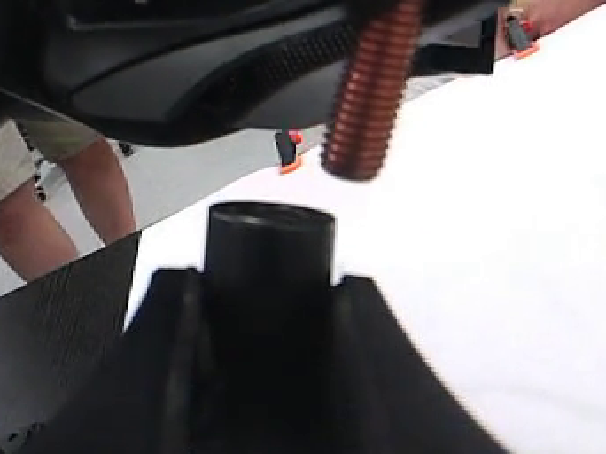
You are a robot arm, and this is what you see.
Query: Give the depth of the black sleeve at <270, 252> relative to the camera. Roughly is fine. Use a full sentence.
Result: From where the picture was taken, the black sleeve at <270, 252> is about 11 cm away.
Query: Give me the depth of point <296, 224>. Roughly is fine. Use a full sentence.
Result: From the viewpoint of this photo, point <296, 224> is 11 cm away.
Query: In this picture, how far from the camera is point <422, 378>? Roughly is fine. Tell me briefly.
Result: The distance from the camera to point <422, 378> is 9 cm.
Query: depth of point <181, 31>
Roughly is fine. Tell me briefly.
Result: By my estimate, point <181, 31> is 12 cm from the camera.
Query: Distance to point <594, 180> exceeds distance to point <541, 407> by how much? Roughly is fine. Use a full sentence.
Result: Point <594, 180> is farther from the camera than point <541, 407> by 10 cm.
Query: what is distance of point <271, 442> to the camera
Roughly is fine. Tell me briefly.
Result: The scene depth at point <271, 442> is 11 cm.
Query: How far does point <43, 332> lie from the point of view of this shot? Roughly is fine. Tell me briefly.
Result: Looking through the camera, point <43, 332> is about 65 cm away.
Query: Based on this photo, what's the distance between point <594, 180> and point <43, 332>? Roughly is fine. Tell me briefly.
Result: Going straight from point <594, 180> to point <43, 332> covers 40 cm.
